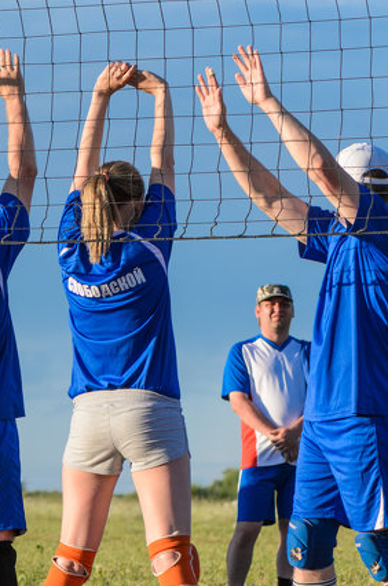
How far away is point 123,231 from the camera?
42.5 ft

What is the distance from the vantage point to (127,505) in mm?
63008

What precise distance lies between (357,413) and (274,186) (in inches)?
61.0

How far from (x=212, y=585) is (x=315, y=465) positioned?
11.5m

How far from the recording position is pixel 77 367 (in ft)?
43.1

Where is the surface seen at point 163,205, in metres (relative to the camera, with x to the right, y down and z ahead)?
(-0.16, -0.45, 13.11)

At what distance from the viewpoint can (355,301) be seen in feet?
41.3

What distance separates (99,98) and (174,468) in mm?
2317

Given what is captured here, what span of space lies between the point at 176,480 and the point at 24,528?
1175mm

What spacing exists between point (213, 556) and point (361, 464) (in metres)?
19.5

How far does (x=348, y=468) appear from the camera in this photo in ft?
40.7

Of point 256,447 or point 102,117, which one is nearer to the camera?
point 102,117

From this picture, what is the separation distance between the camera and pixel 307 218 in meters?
13.2

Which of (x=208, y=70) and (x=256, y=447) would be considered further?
(x=256, y=447)

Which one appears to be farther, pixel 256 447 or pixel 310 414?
pixel 256 447

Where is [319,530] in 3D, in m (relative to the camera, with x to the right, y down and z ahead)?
(0.63, 1.19, 12.71)

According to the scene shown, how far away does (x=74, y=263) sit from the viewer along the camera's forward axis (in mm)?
13092

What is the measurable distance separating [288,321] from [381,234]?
7.55 metres

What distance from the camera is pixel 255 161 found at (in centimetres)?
1328

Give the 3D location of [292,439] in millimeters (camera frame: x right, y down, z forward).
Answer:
(746, 1111, 19153)

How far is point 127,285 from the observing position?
12.8 metres
